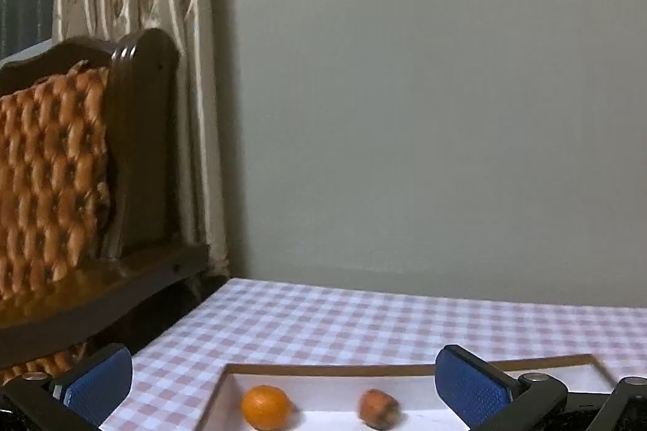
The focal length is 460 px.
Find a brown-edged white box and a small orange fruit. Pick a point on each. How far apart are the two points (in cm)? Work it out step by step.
Brown-edged white box: pixel (324, 394), depth ~ 36.8 cm
Small orange fruit: pixel (266, 408), depth ~ 34.0 cm
Offset in the image plane ~ 4.7 cm
Depth offset = 36.8 - 34.0 = 2.8 cm
Straight-line distance = sqrt(offset in the image plane**2 + depth offset**2) = sqrt(4.7**2 + 2.8**2) = 5.5 cm
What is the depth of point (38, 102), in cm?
65.7
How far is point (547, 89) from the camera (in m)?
0.528
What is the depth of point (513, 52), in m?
0.535
